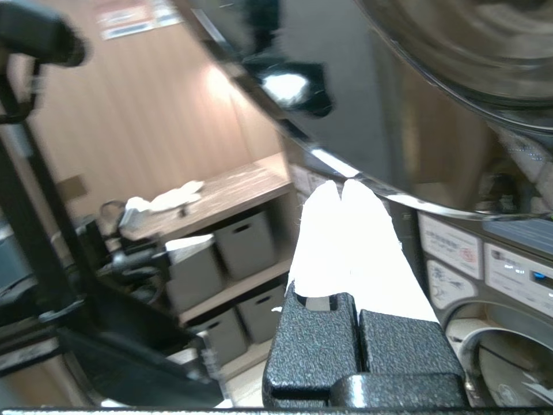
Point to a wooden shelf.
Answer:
(227, 195)

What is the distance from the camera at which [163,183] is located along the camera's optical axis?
82.99 inches

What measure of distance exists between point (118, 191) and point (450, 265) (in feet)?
5.585

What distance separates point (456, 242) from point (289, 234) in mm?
1134

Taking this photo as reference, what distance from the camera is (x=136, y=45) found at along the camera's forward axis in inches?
72.22

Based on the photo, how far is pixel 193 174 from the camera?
2.169 m

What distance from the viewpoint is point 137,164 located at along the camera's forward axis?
79.47 inches

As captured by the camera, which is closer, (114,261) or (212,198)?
(114,261)

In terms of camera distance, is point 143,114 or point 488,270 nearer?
point 488,270

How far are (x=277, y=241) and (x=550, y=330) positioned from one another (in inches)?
56.46

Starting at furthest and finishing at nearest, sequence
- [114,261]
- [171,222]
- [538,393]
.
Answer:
[171,222] → [538,393] → [114,261]

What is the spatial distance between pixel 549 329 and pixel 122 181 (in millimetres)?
1917

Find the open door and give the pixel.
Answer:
[458,86]

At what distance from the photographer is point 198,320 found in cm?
173.8

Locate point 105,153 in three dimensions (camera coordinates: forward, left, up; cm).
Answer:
(193.2, 84.7, 27.2)

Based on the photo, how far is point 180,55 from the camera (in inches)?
75.95

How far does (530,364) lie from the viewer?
737 millimetres

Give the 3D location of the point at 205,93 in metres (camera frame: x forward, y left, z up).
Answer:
(2.051, 0.381, 0.616)

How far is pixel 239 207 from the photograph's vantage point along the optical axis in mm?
1610
